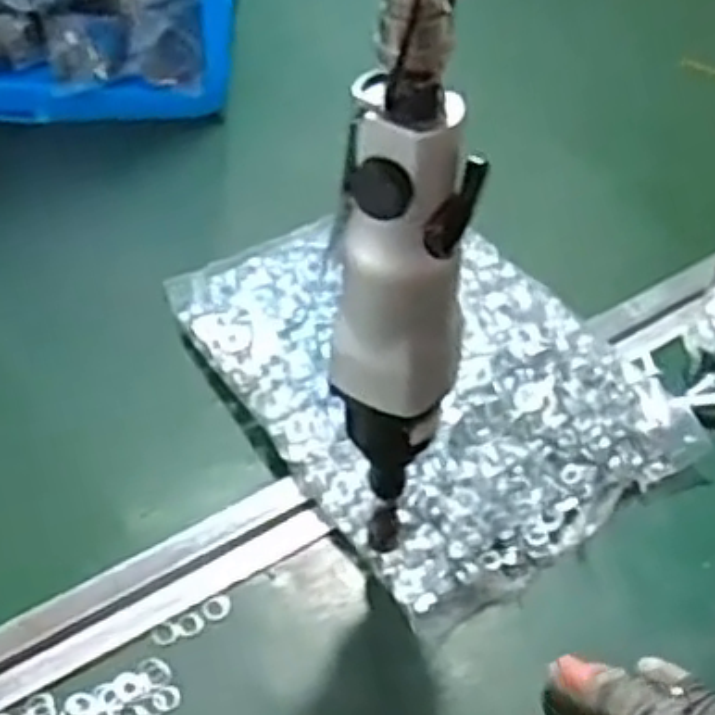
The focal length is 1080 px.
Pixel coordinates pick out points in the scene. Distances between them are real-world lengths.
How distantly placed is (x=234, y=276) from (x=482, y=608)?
25.6 cm

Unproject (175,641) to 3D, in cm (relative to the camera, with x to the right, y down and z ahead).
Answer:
(-9.0, 14.1, 52.7)

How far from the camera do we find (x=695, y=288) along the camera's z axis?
673mm

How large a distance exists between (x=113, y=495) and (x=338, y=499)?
0.411 ft

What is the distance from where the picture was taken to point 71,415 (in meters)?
0.62

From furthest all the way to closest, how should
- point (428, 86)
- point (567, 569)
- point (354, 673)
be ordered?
point (567, 569), point (354, 673), point (428, 86)

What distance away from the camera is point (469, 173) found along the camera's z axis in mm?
388

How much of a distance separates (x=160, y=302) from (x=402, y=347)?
294mm

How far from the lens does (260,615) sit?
53.6 cm

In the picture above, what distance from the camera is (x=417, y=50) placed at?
0.36m

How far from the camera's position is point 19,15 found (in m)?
0.78

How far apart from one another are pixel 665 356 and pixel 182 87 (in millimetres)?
387

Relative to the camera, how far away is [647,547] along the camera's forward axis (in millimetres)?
571

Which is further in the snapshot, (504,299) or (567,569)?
(504,299)

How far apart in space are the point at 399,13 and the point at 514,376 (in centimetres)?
27.9

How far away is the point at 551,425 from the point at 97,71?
42.4cm

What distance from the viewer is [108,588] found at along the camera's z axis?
21.24 inches

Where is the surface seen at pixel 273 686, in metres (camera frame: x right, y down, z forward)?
(-0.040, 0.157, 0.509)

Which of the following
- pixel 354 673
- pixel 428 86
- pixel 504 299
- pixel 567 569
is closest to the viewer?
pixel 428 86

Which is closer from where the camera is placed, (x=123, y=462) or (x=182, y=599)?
(x=182, y=599)

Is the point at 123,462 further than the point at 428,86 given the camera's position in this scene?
Yes

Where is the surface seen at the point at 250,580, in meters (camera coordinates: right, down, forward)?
(-0.055, 0.114, 0.549)

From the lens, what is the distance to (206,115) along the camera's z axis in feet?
2.63
